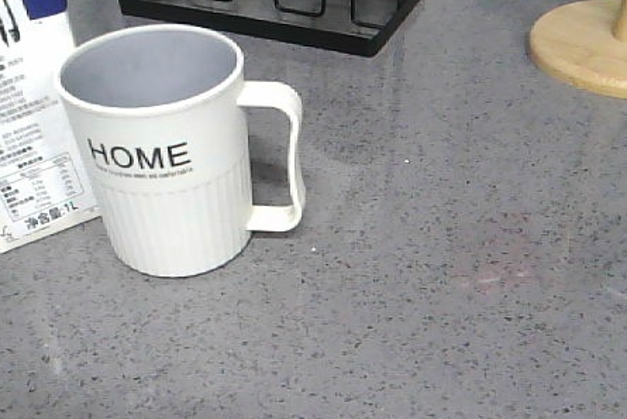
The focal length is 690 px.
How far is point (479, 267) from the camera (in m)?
0.350
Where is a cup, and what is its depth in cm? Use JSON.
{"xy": [164, 141], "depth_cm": 29.4}
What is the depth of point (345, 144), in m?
0.434
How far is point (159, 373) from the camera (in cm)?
31.0
